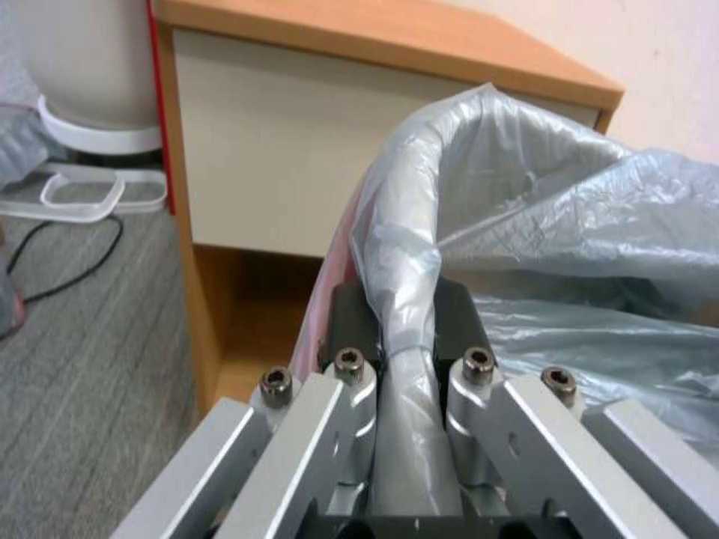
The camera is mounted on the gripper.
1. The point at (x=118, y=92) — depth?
Roughly 84.5 cm.
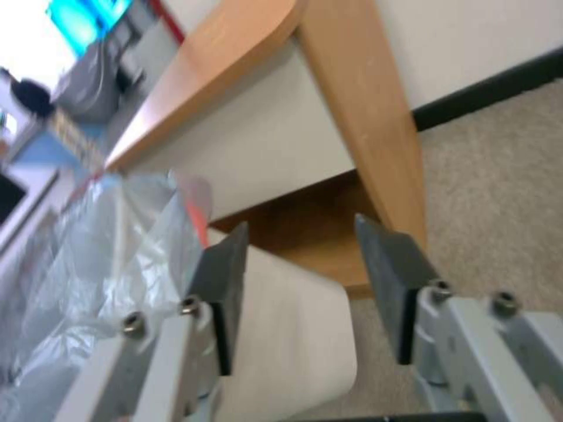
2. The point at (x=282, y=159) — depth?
Roughly 39.3 cm.
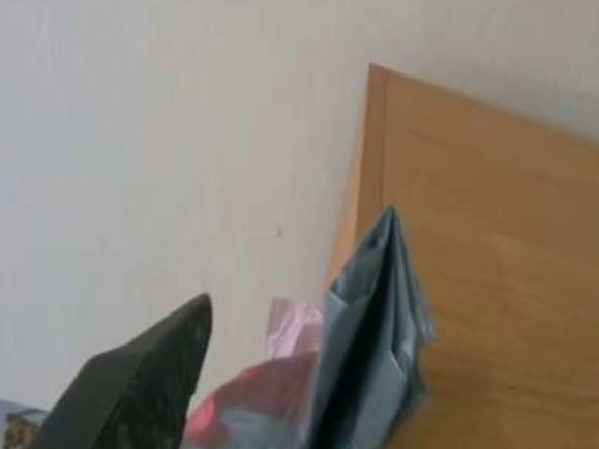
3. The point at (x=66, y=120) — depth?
Roughly 46.1 cm.
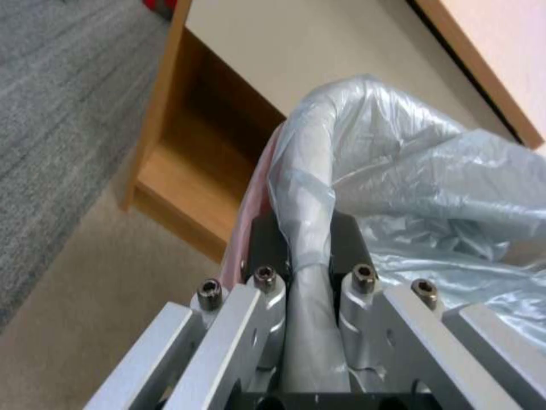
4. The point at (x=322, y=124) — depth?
Roughly 11.3 cm.
